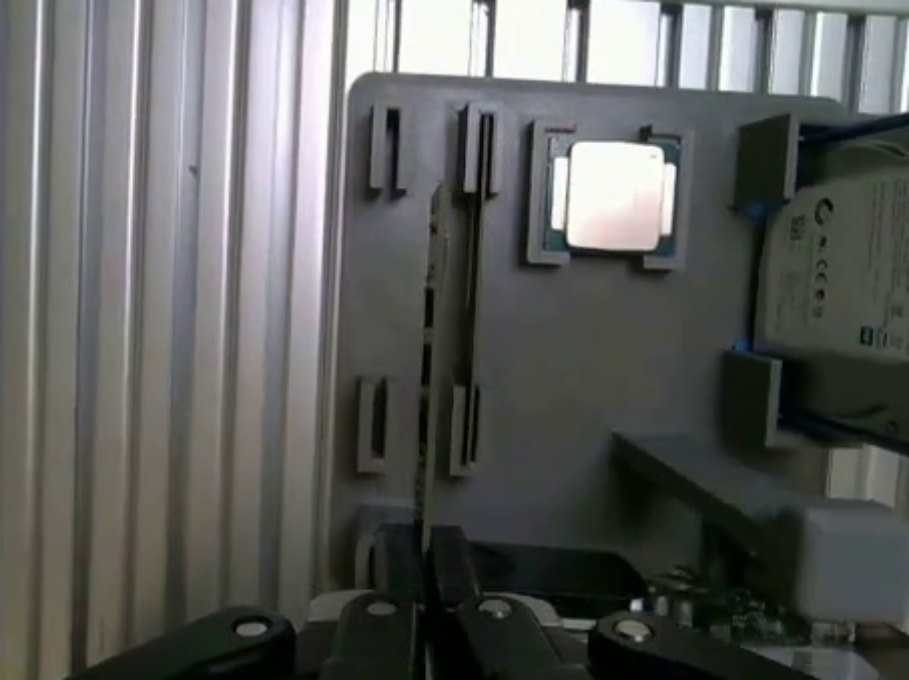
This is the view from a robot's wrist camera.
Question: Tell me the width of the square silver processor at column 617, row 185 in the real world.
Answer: About 4.9 cm.

